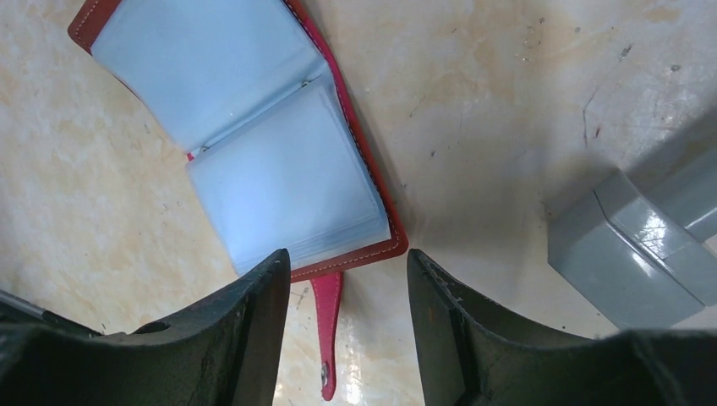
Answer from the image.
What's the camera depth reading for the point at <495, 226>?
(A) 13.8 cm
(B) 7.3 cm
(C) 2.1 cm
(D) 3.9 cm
A
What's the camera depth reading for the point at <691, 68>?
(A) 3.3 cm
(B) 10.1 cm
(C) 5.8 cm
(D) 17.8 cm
B
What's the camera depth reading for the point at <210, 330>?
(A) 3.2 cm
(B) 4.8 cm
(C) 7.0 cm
C
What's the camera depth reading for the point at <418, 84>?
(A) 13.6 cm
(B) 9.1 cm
A
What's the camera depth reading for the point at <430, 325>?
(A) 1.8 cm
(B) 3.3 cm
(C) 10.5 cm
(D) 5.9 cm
C
